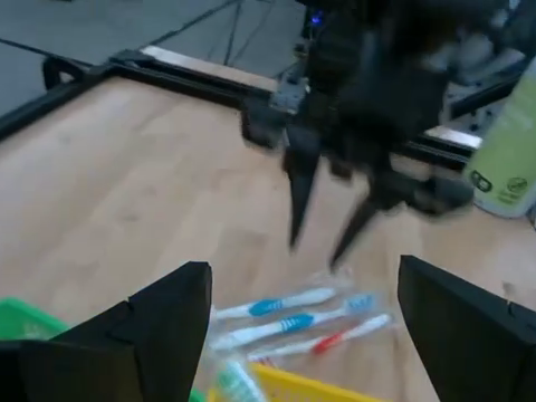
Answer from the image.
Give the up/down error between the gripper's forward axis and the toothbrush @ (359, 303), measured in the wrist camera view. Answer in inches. Down: 6.1 inches.
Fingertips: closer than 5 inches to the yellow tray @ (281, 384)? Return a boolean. False
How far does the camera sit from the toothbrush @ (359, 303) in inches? 13.8 inches.
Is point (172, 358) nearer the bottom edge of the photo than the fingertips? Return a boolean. True.
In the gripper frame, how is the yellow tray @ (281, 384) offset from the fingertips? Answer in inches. Left: 0.1 inches, down: 5.2 inches, forward: 3.2 inches.
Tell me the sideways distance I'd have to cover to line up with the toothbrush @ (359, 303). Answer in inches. Right: 2.9 inches.
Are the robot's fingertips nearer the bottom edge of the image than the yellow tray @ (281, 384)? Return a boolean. False.
